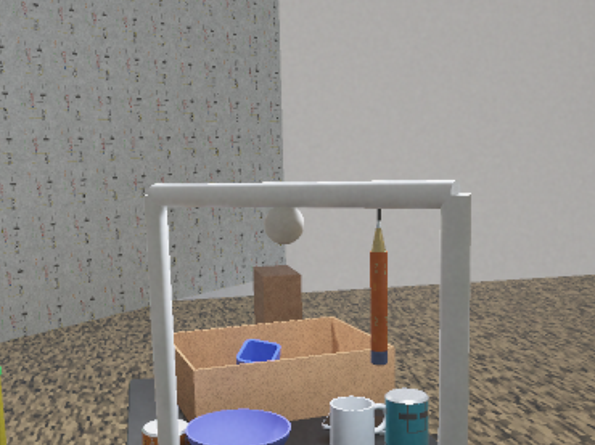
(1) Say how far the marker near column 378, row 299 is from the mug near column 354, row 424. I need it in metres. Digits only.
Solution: 0.54
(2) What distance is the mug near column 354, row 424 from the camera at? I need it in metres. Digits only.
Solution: 1.20
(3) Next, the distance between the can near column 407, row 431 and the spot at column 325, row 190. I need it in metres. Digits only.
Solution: 0.53
